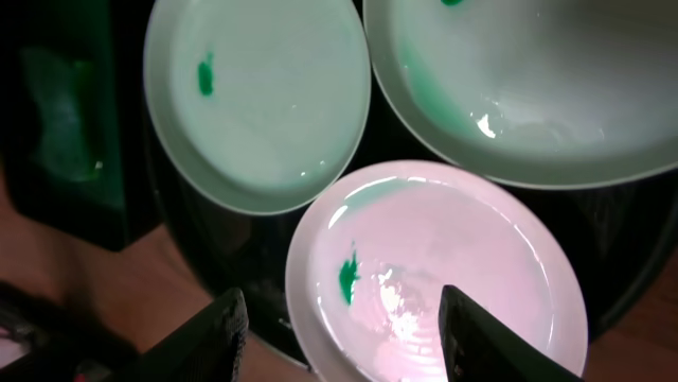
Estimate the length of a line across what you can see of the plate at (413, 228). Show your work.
Actual size ≈ 18.0 cm
Opposite edges: (286, 271), (571, 271)
Apparent size = 571 − 286 = 285 px
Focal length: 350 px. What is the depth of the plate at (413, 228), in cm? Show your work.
Depth = focal length × actual size / apparent size = 350 × 18.0 / 285 = 22.1 cm
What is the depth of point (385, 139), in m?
0.23
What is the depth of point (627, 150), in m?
0.16
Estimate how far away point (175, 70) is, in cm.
26.9
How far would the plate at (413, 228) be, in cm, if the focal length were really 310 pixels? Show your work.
Depth = focal length × actual size / apparent size = 310 × 18.0 / 285 = 19.6 cm
